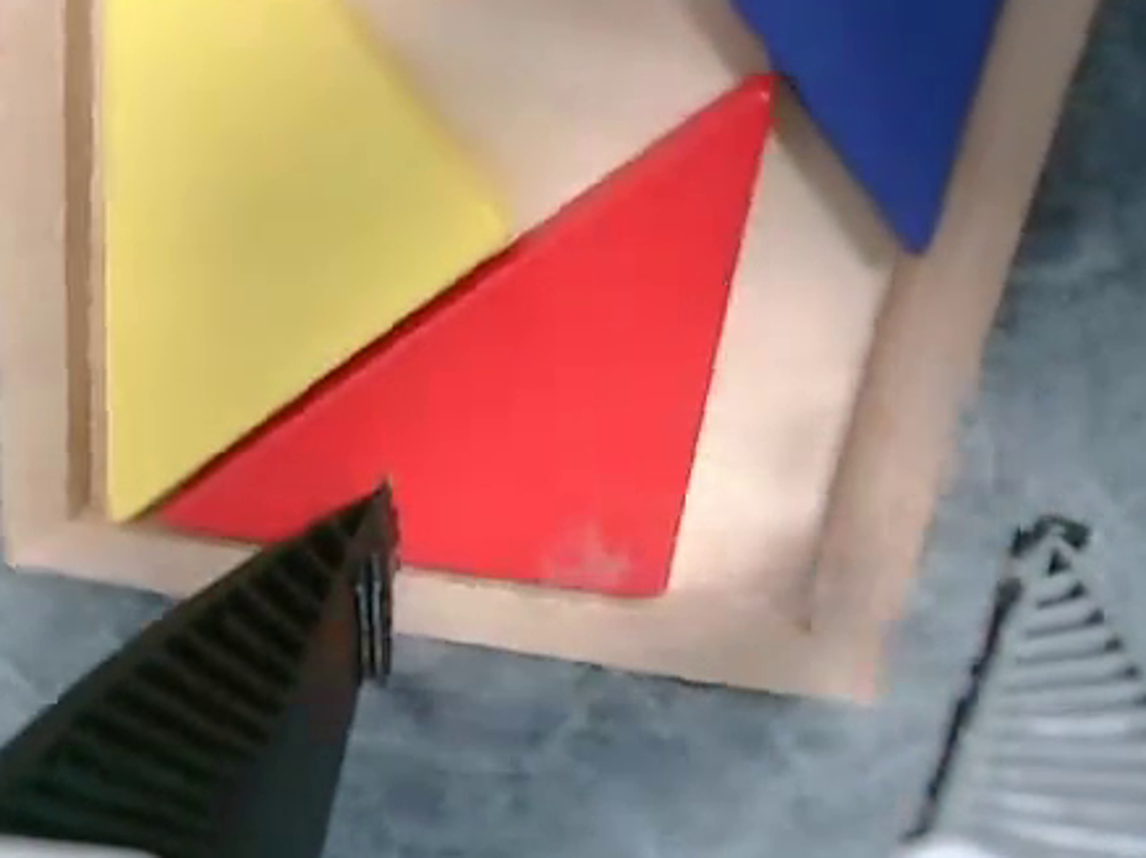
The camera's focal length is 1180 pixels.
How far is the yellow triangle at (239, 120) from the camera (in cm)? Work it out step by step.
Actual span ≈ 4.1 cm
Edge pixels: (103, 123), (430, 117)
Apparent span = √((430 − 103)² + (123 − 117)²) = 327 px
Distance from the camera = focal length × actual span / apparent span = 1180 × 4.1 / 327 = 14.8 cm
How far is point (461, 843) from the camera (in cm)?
19.2
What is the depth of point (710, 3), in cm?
13.5
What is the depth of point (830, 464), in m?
0.157
